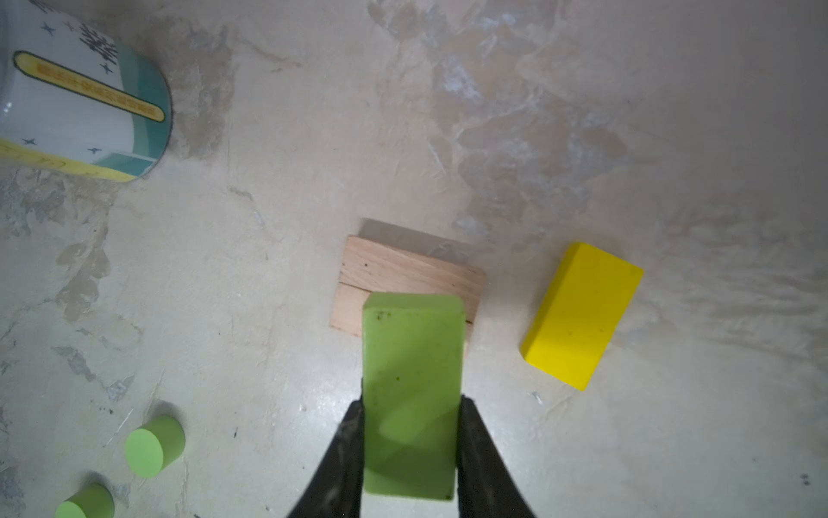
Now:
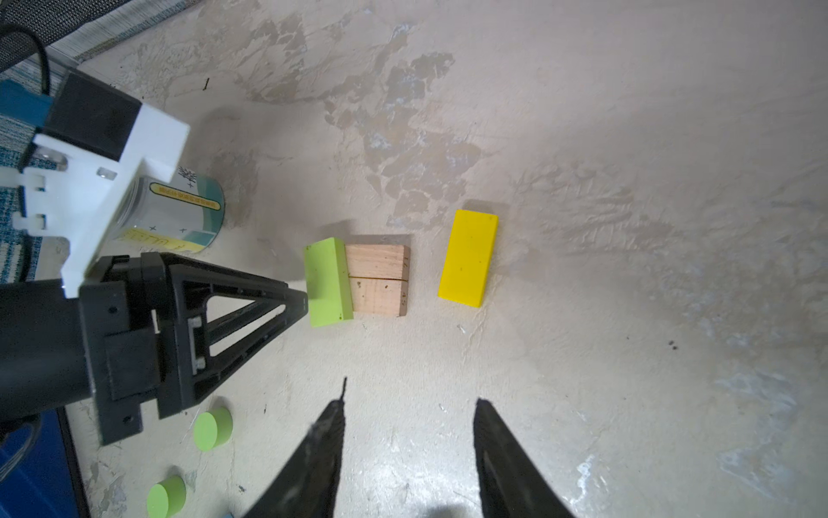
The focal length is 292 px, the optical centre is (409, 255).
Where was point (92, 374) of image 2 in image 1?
moved
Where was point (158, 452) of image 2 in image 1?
[68, 451]
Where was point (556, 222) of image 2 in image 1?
[708, 292]
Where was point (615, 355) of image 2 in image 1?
[731, 475]
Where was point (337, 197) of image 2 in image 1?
[375, 157]
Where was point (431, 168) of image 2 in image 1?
[541, 155]
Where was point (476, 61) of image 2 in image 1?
out of view
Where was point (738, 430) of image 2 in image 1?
out of view
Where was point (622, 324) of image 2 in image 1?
[752, 442]
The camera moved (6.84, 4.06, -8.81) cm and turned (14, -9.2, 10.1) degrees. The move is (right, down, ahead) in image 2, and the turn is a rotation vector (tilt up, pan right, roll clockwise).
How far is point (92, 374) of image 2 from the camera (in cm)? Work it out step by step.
In image 1: it moved, so can't triangulate
Depth: about 11.6 cm
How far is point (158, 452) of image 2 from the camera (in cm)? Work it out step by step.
In image 1: (68, 451)
Lens distortion: small, but non-square pixels can throw off triangulation
Depth: about 29.5 cm
